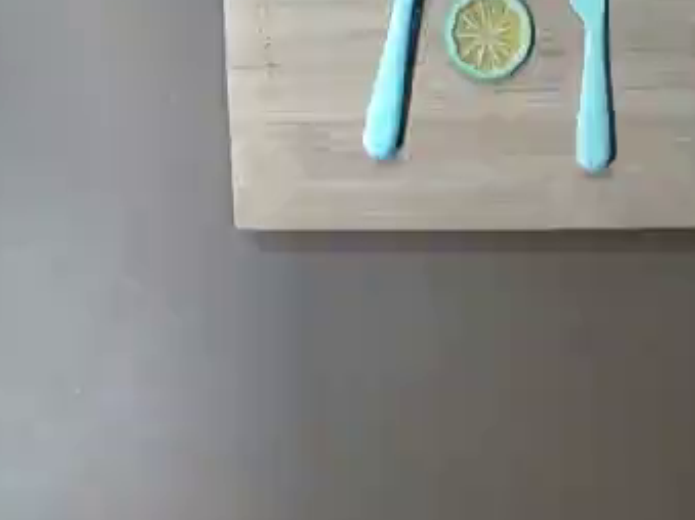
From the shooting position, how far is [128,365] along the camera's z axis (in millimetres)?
598

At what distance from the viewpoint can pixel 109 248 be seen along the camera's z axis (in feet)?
1.93

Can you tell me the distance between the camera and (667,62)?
1.686 ft

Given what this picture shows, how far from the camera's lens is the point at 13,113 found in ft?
1.93

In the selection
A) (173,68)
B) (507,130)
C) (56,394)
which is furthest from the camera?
(56,394)

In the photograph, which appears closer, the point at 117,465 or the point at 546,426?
the point at 546,426

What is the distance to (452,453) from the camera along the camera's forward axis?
57.2 cm

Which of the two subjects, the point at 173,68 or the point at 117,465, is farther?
the point at 117,465

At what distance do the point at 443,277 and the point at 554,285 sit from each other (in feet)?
0.26

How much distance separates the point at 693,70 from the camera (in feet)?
1.68

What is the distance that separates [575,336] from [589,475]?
0.10m

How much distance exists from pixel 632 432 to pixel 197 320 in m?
0.32

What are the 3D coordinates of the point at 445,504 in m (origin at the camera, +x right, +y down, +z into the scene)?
(0.074, 0.182, 0.577)

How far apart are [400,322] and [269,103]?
0.578ft

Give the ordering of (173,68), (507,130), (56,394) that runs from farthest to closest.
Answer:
1. (56,394)
2. (173,68)
3. (507,130)

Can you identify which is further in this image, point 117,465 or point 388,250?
point 117,465

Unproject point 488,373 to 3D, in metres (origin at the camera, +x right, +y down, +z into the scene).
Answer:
(0.102, 0.082, 0.560)

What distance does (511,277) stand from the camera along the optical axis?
21.64 inches

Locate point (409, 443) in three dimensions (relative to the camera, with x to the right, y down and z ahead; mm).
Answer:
(46, 135, 575)

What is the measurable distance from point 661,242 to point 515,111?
0.14 m

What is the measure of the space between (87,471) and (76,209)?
19.7 centimetres

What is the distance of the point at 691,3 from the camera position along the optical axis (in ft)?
1.67

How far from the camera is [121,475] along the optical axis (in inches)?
24.01
